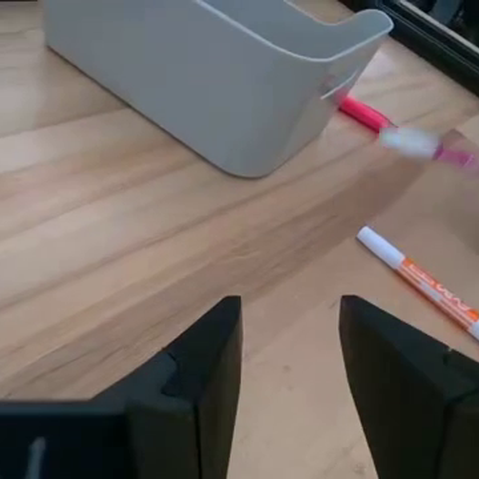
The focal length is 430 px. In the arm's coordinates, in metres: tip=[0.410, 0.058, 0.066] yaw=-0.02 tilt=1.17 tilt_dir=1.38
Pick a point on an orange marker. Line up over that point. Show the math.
Orange marker: at (469, 318)
Where the gripper would land: (212, 424)
Offset right in the picture ≈ 0.131 m
Offset up in the picture ≈ 0.069 m
Picture right, in the arm's axes = (cos(yaw), sin(yaw)) = (cos(-0.02), sin(-0.02)) = (1.000, -0.020)
Picture up, in the arm's axes = (-sin(yaw), cos(yaw)) = (0.020, 1.000)
Move = offset right · picture right + offset up · picture up = 0.131 · (1.000, -0.020) + 0.069 · (0.020, 1.000) = (0.132, 0.066) m
New position = tip + move = (0.410, 0.058) + (0.132, 0.066) = (0.542, 0.124) m
Distance to move = √(0.132² + 0.066²) = 0.148 m
Lined up before moving (within 0.02 m)? 0.148 ≥ 0.02, so no
